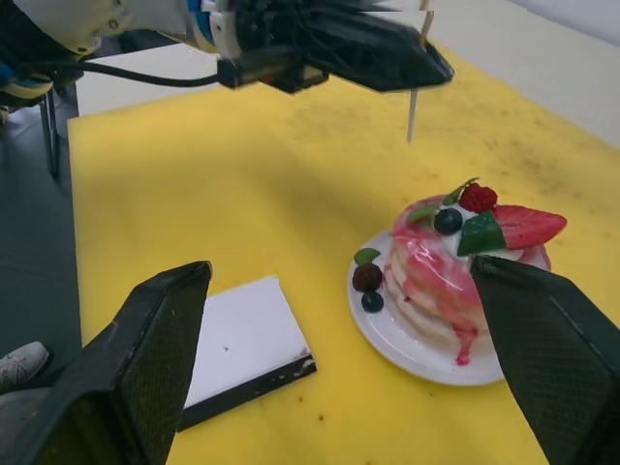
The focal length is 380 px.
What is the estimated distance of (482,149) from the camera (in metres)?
0.37

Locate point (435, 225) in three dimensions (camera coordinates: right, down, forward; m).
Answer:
(0.066, -0.004, 0.203)

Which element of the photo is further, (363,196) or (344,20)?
(363,196)

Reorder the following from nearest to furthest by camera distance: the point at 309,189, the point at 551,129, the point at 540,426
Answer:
the point at 540,426, the point at 309,189, the point at 551,129

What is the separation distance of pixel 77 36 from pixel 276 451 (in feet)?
0.89

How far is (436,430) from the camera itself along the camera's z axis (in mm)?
208

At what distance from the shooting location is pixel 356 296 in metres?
0.25

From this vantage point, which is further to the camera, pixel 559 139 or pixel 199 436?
pixel 559 139

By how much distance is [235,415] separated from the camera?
0.21m

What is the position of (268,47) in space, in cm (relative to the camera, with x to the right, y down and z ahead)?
(-2.3, -9.5, 19.2)

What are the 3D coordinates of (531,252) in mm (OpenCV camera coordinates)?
(111, 10, 190)

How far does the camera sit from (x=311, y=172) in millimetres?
350

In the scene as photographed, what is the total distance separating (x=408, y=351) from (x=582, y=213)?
0.688 ft

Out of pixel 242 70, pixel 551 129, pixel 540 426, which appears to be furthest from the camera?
pixel 551 129

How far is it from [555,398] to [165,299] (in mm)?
76

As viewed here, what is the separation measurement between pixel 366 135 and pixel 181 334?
0.34 m

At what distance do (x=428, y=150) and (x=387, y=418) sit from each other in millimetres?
255

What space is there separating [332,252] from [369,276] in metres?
0.05

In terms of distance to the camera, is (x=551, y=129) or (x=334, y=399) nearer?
(x=334, y=399)

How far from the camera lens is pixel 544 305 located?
2.81 inches

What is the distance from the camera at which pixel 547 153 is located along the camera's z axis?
0.37 metres

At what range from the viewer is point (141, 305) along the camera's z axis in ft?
0.23

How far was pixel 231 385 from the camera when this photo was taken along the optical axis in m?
0.22
